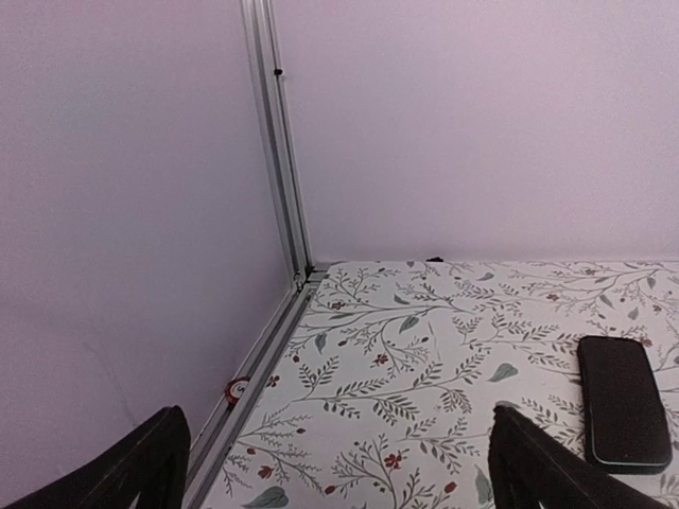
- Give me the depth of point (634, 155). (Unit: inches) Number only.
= 14.4
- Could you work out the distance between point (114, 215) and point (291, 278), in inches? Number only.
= 13.1
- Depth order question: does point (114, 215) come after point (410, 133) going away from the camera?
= Nope
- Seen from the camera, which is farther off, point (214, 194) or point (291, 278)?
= point (291, 278)
